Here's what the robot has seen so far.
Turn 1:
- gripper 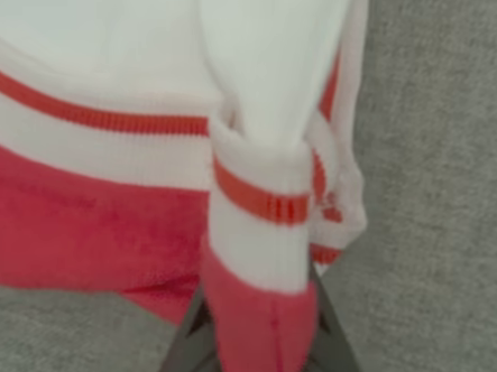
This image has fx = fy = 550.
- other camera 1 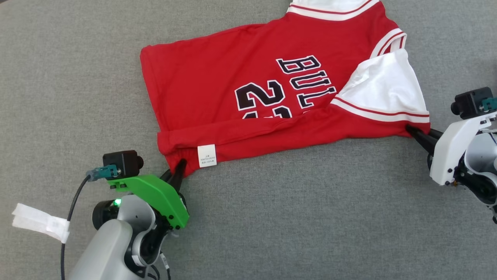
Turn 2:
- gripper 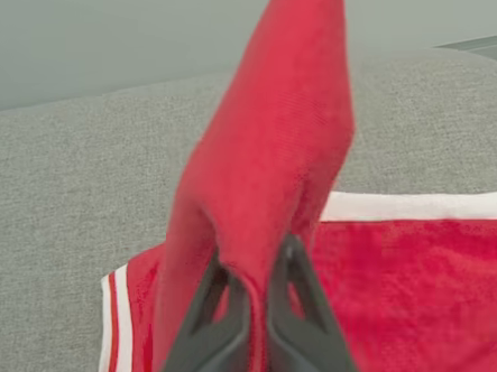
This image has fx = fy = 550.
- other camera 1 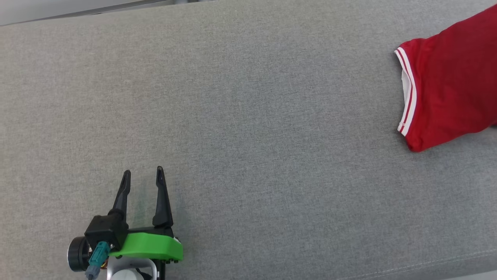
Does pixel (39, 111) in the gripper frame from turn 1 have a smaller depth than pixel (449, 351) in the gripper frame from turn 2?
Yep.
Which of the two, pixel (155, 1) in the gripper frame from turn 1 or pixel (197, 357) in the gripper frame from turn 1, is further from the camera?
Pixel (155, 1) in the gripper frame from turn 1.
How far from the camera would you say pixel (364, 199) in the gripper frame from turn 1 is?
0.105 m.
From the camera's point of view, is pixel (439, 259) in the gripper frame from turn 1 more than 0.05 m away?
Yep.
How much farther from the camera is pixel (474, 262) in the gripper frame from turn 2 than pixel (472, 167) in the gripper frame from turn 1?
0.120 m.
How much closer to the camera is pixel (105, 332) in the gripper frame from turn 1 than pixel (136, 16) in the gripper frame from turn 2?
0.566 m.
